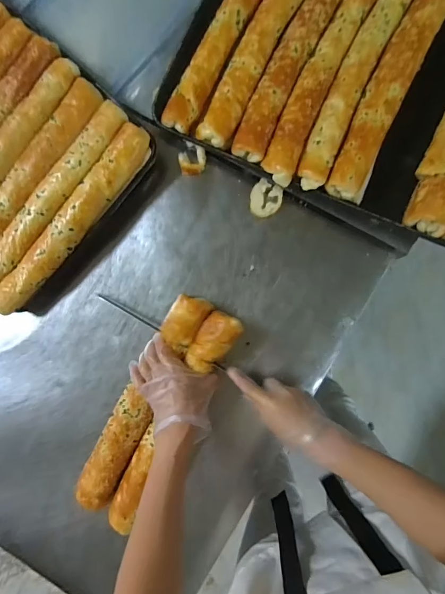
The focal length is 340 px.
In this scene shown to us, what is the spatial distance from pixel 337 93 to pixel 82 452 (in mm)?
724

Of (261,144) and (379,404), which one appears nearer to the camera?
(261,144)

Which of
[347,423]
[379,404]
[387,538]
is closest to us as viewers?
[387,538]

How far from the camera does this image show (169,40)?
0.619m

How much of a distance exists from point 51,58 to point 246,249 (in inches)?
17.47

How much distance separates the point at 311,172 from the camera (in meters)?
0.527

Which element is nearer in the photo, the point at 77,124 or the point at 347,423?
the point at 77,124

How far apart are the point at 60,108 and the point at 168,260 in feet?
0.973

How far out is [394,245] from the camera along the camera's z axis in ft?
1.844

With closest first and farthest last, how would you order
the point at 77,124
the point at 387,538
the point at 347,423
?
the point at 387,538
the point at 77,124
the point at 347,423

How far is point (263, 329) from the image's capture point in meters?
0.578

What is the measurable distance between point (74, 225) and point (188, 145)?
0.782 ft

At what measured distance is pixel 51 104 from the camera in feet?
1.825

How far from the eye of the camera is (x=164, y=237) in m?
0.596

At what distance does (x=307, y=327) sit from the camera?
57.4cm

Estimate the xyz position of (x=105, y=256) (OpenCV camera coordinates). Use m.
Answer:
(-0.210, -0.073, 0.616)

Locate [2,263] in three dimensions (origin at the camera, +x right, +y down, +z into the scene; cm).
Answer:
(-36.8, -5.6, 57.1)

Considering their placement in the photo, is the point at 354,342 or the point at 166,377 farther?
the point at 354,342

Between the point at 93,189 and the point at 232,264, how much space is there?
0.256m

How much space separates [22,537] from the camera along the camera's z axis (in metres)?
0.609

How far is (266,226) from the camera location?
1.898 ft

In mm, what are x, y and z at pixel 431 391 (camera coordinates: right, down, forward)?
(779, 353, 1268)

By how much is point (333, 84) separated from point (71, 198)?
1.496 ft
